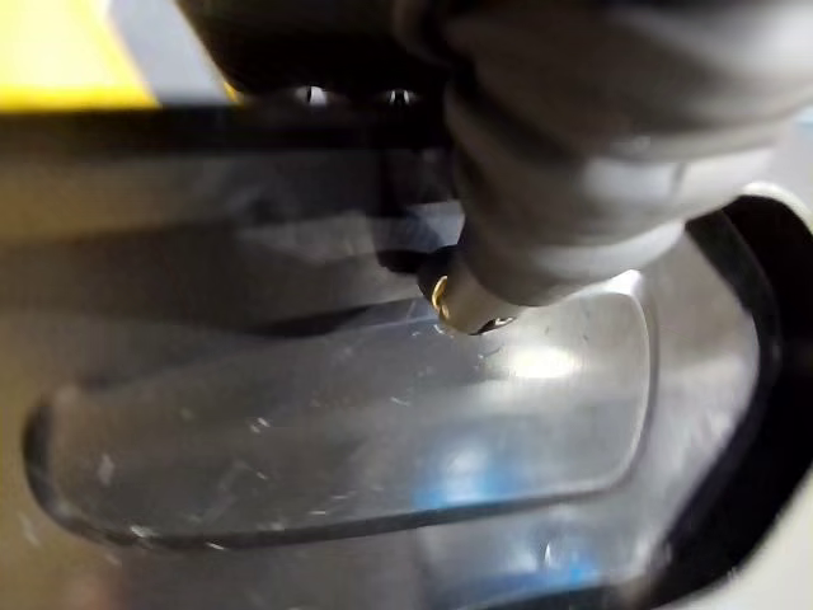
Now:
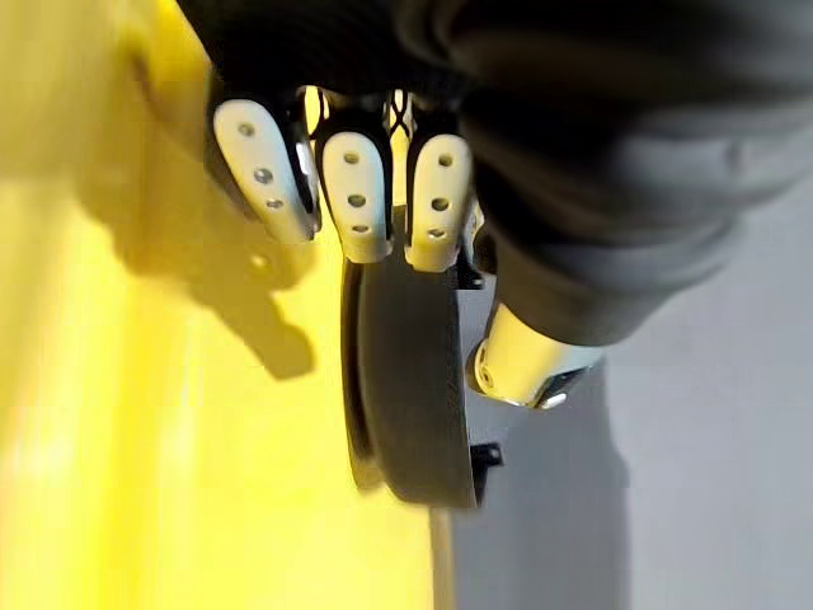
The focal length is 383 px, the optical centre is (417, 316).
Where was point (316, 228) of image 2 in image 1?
moved
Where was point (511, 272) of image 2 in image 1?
on the gripper
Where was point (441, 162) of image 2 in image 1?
moved
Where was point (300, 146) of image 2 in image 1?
moved
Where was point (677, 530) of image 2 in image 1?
out of view
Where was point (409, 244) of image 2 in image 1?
moved
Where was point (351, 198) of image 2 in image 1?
moved
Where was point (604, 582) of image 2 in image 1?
out of view
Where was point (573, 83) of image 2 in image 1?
on the gripper
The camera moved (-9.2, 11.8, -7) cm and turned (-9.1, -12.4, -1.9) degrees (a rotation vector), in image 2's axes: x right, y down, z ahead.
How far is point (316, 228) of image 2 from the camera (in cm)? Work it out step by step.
In image 1: it moved, so can't triangulate
Depth ≈ 11.1 cm
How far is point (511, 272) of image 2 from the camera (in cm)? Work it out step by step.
In image 1: it moves with the camera, so can't triangulate
Depth ≈ 7.9 cm
